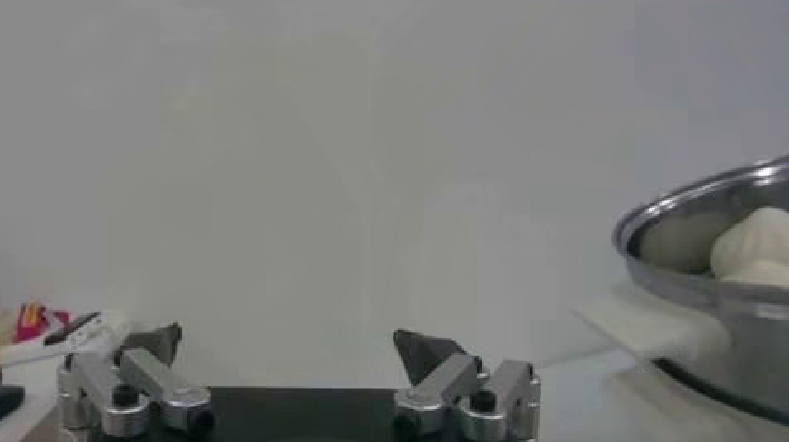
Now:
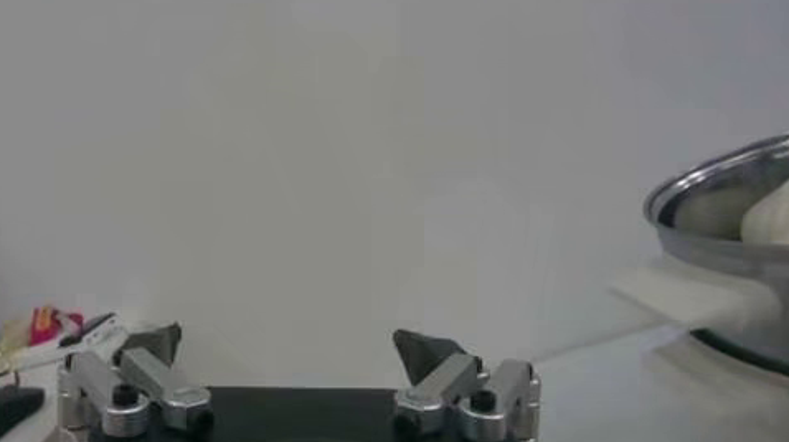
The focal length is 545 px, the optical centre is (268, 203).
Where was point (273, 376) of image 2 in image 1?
[255, 380]
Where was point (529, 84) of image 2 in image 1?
[516, 102]
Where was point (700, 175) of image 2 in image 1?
[671, 202]
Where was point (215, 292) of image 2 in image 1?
[201, 295]
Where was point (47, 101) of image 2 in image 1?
[41, 101]
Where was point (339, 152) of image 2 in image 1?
[327, 162]
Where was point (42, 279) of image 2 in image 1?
[31, 276]
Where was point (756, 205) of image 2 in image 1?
[726, 232]
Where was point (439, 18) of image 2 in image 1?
[430, 34]
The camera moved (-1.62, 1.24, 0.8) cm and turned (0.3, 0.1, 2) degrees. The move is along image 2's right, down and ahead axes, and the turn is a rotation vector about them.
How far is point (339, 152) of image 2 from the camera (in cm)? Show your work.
Match in image 1: (327, 162)
Lens distortion: small
Without the rotation = (327, 162) rotated by (-0.3, -0.1, -2) degrees = (325, 163)
Disparity in x = 325 - 339 = -14 px
Pixels from centre = 325 - 268 = 57 px
Depth = (focal length × move right - pixels from centre × move ahead) / disparity = (545 × (-1.62) - 57 × 0.8) / (-14) = (-882.9 - 45.6) / (-14) = -928.5 / (-14) = 66.3 cm
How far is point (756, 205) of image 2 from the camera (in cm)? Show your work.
Match in image 1: (726, 232)
Lens distortion: small
Without the rotation = (726, 232) rotated by (-0.3, -0.1, -2) degrees = (725, 219)
Disparity in x = 725 - 756 = -31 px
Pixels from centre = 725 - 268 = 457 px
Depth = (focal length × move right - pixels from centre × move ahead) / disparity = (545 × (-1.62) - 457 × 0.8) / (-31) = (-882.9 - 365.6) / (-31) = -1248.5 / (-31) = 40.3 cm
